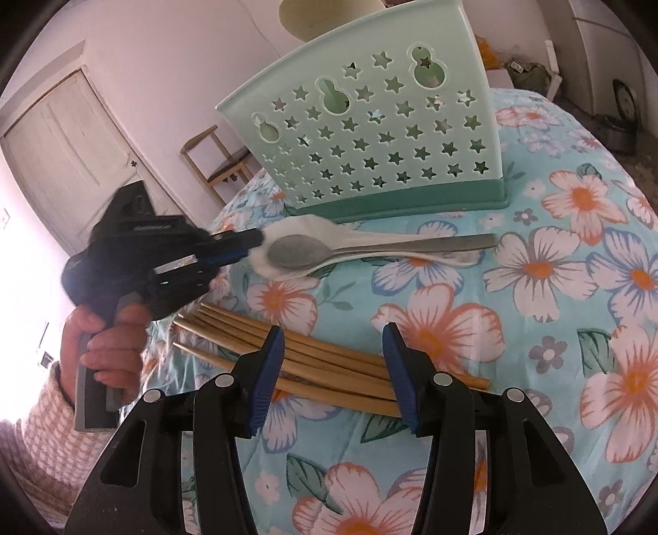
> camera to pixel [435, 163] distance pls
(in mm) Tell me briefly.
From the lens, pixel [435, 163] is about 140 mm away.
> What's the camera depth reading for pixel [317, 196]? (in mm) Tell me briefly.
The distance from the camera to pixel [317, 196] is 200 mm.
> Could you estimate how far pixel [148, 239] is from the camera? (in mm) Tell me briefly.
Relative to the camera, pixel [148, 239] sits at a depth of 133 mm.
> Could you work out the distance between pixel [127, 344] and pixel [435, 163]? (in mm) Tell me briefly.
From pixel [127, 344] to pixel [435, 163] it is 236 mm.
> Quick one: pixel [377, 301] or pixel [376, 223], which is farther out from the camera? Tell me briefly.
Given pixel [376, 223] and pixel [377, 301], the farther one from the lens is pixel [376, 223].
> How far back from the lens is pixel [127, 344]? (in mm) Tell me briefly.
The depth of pixel [127, 344] is 123 mm.
